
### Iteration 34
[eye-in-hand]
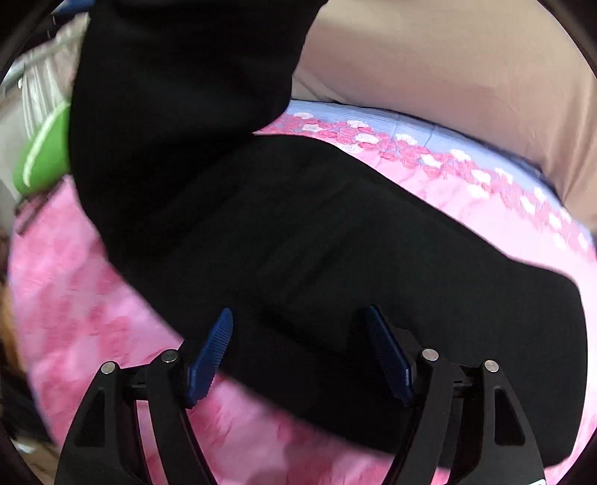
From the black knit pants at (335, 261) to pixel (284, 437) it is 106 mm.
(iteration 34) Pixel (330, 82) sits 352 mm from the camera.

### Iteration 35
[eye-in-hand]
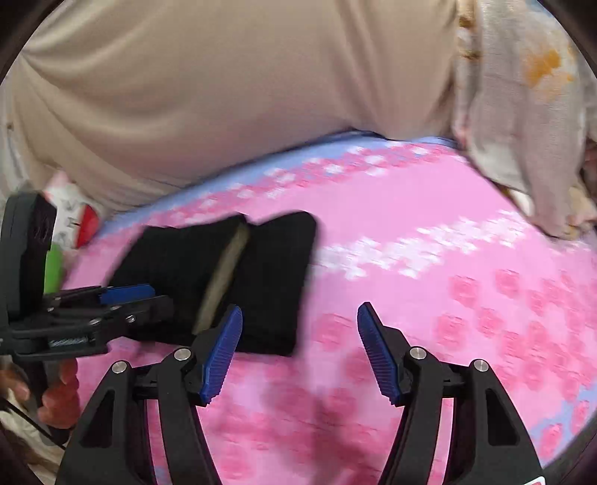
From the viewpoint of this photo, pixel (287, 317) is 187 mm away.
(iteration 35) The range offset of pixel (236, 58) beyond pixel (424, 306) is 130 mm.
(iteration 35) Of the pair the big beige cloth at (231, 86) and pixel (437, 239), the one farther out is the big beige cloth at (231, 86).
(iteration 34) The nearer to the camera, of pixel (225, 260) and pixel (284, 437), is pixel (284, 437).
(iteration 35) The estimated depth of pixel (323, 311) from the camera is 212 mm.
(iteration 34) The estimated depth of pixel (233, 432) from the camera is 89 mm.
